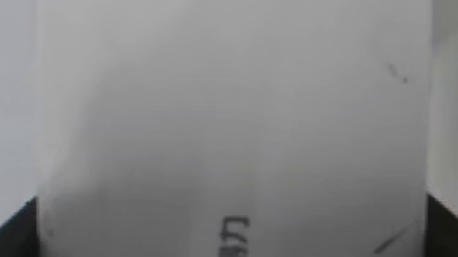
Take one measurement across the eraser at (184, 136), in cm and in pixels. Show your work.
Real span ≈ 6.0 cm
Opposite edges: (40, 136), (426, 136)
Apparent span = 426 − 40 = 386 px
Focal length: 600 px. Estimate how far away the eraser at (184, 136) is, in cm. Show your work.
Distance = focal length × real span ÷ apparent span = 600 × 6.0 ÷ 386 = 9.3 cm
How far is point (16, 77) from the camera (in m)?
0.140
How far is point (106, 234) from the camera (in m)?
0.094
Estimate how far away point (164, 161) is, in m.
0.094
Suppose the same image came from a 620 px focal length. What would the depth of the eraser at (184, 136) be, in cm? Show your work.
Distance = focal length × real span ÷ apparent span = 620 × 6.0 ÷ 386 = 9.6 cm
